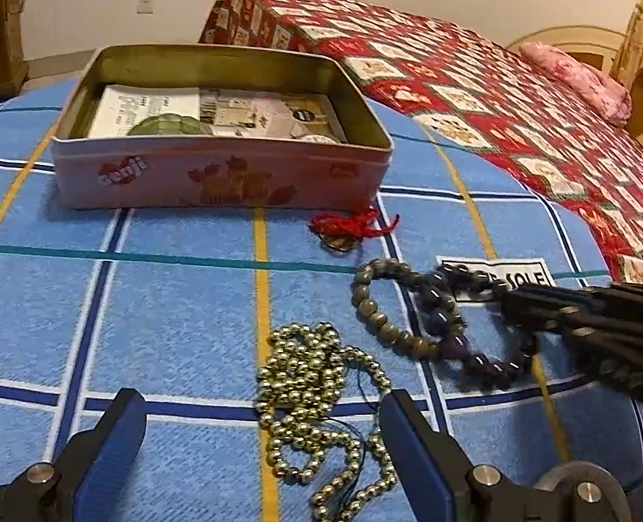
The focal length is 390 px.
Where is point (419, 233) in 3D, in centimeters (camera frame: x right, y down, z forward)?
(6.5, -1.8, 25.2)

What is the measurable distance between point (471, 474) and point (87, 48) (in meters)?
2.33

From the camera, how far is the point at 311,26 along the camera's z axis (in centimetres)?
69.0

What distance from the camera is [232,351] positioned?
0.524 feet

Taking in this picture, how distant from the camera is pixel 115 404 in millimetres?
93

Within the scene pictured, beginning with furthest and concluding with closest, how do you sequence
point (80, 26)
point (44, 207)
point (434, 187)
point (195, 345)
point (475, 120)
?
point (80, 26) → point (475, 120) → point (434, 187) → point (44, 207) → point (195, 345)

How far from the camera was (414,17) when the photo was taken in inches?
54.18

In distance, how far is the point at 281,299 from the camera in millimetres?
187

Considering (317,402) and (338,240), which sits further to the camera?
(338,240)

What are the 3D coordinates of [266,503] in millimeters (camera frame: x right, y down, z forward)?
(-17, 86, 118)

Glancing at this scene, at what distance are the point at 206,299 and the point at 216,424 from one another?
0.200ft

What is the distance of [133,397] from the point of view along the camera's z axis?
100 mm

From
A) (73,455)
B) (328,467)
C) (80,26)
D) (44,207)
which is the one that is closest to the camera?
(73,455)

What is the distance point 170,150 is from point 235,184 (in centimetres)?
4.2

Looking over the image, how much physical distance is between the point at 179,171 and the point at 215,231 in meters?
0.04

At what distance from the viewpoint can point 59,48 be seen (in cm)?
151.3

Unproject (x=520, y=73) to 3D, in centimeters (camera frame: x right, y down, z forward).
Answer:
(74.6, -68.2, 117.3)

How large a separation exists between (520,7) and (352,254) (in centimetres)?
271.6

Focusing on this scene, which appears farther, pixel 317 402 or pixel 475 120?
pixel 475 120

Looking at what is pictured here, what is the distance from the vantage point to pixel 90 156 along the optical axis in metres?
0.17

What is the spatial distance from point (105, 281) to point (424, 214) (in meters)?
0.21

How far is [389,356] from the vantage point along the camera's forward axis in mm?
180

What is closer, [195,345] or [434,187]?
[195,345]
